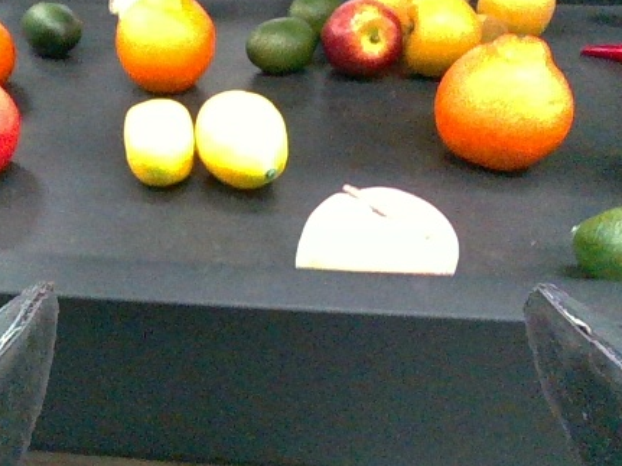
Question: What's the remaining forward stroke to the lemon @ column 241, row 139? In cm, please.
Answer: 28.0

Question: The lemon @ column 241, row 139 sideways from the fingers: how far? In cm, please. Positive means left.
Answer: 0.7

